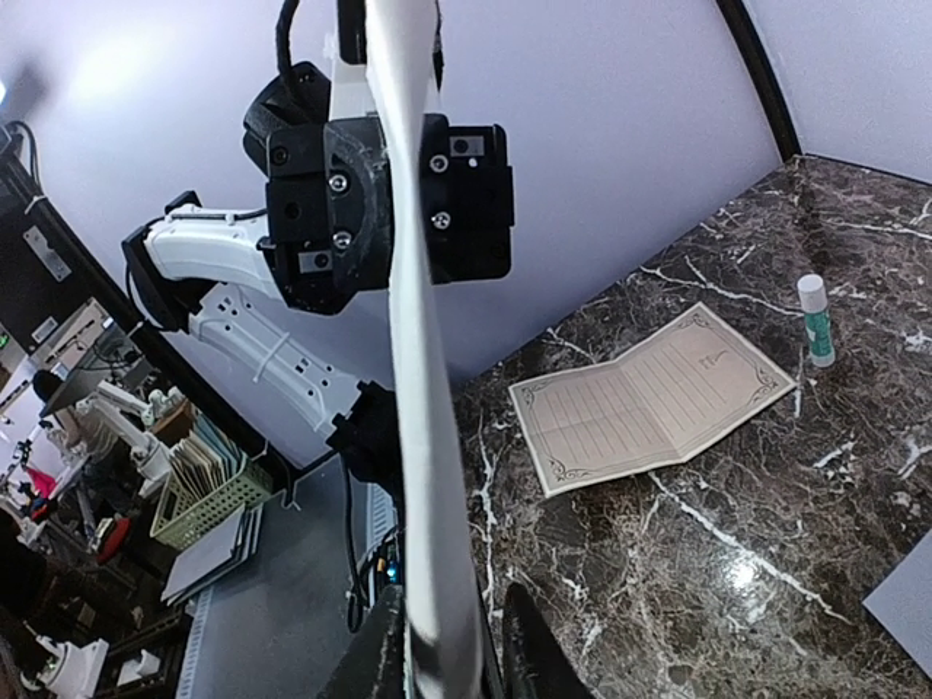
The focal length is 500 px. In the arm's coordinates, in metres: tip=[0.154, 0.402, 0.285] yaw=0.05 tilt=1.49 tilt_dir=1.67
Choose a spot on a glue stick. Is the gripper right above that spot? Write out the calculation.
Glue stick: pixel (816, 321)
Where the gripper would land: below the image
Error right in the image ~ 0.224 m
Error up in the image ~ 0.252 m
Image right, in the arm's axes = (cos(yaw), sin(yaw)) = (cos(0.05), sin(0.05)) = (0.999, 0.050)
Image up, in the arm's axes = (-sin(yaw), cos(yaw)) = (-0.050, 0.999)
Move = error right * image right + error up * image up = 0.224 * (0.999, 0.050) + 0.252 * (-0.050, 0.999) = (0.211, 0.263) m
New position = tip + move = (0.154, 0.402) + (0.211, 0.263) = (0.365, 0.665) m
Distance to move = sqrt(0.211**2 + 0.263**2) = 0.337 m
Lined up (within 0.02 m)? 0.337 >= 0.02, so no
